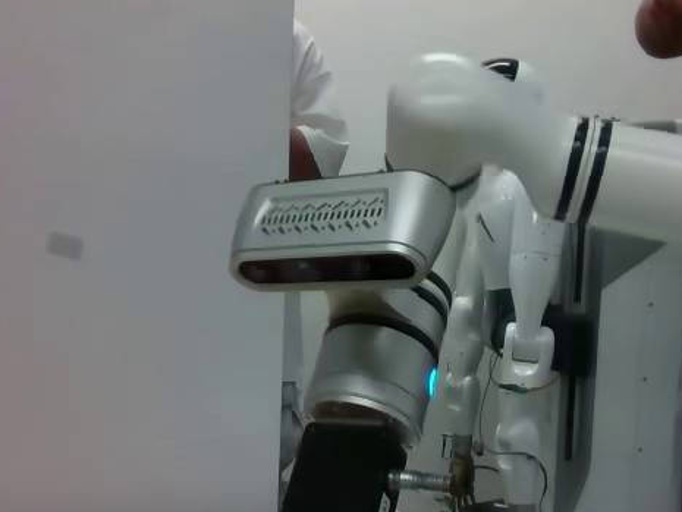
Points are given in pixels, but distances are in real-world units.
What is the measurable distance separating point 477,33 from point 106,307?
7.304 ft

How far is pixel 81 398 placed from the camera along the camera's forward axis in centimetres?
81.4

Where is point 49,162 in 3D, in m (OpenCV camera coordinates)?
(-0.262, -0.084, 0.800)

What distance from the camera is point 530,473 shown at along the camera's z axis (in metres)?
1.842

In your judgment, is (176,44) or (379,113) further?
(379,113)

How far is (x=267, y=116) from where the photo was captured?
0.811 metres

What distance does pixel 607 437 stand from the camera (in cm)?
202.6

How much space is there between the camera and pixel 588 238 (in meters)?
2.035

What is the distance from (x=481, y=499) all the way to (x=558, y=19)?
146.7 cm

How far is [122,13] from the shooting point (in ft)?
2.611

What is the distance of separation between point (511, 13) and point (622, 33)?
346 millimetres

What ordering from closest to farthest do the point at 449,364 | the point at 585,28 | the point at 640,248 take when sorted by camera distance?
1. the point at 640,248
2. the point at 449,364
3. the point at 585,28

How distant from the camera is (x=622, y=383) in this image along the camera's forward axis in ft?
6.623

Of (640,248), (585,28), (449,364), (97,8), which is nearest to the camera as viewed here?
(97,8)

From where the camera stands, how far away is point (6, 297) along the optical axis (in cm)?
80.4

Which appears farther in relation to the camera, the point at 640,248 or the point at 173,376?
the point at 640,248

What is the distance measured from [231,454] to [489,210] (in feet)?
4.554

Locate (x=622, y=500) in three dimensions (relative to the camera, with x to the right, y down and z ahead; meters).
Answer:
(0.636, 0.556, 2.041)

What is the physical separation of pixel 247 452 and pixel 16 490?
21.5cm

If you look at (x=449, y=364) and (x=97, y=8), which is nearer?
(x=97, y=8)

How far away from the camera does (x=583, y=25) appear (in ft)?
9.268

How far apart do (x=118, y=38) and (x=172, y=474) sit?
1.311 feet

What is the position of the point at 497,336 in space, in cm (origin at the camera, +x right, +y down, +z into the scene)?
(36.0, 18.6, 206.3)
